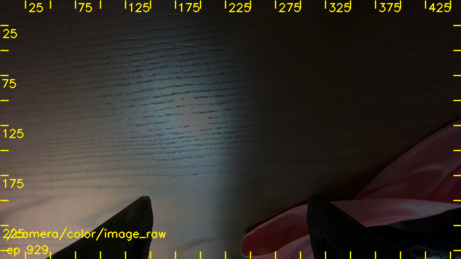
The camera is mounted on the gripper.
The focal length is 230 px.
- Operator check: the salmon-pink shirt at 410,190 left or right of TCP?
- Looks like right.
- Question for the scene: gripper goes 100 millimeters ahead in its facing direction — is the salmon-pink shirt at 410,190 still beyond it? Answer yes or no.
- No
